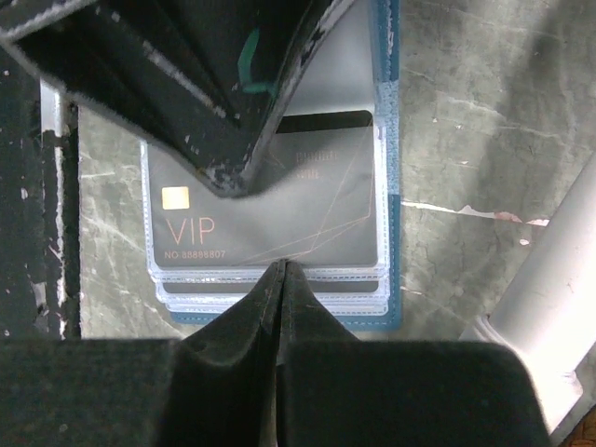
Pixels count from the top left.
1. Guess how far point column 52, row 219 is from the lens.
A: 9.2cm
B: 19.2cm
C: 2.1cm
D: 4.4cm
B: 19.2cm
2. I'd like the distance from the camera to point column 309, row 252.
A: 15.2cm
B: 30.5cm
A: 15.2cm
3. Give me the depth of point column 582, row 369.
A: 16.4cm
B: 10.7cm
A: 16.4cm
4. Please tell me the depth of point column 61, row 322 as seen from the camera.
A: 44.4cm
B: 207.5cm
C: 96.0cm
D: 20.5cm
D: 20.5cm
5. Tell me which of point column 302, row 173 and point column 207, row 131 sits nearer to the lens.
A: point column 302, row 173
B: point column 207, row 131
B: point column 207, row 131
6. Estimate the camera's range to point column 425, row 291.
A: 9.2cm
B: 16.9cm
B: 16.9cm
